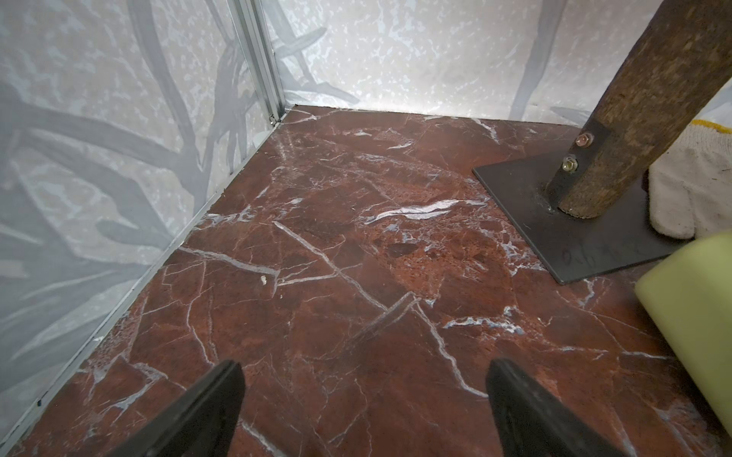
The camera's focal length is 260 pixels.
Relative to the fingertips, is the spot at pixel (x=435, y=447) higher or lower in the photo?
In the photo, the spot at pixel (x=435, y=447) appears lower than the fingertips.
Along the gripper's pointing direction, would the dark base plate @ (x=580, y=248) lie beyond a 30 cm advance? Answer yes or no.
no
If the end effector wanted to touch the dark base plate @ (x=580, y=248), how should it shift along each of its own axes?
It's 18.4 cm right, 2.5 cm down and 12.5 cm forward in the gripper's frame.
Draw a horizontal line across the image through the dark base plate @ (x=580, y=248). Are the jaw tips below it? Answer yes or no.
Yes.
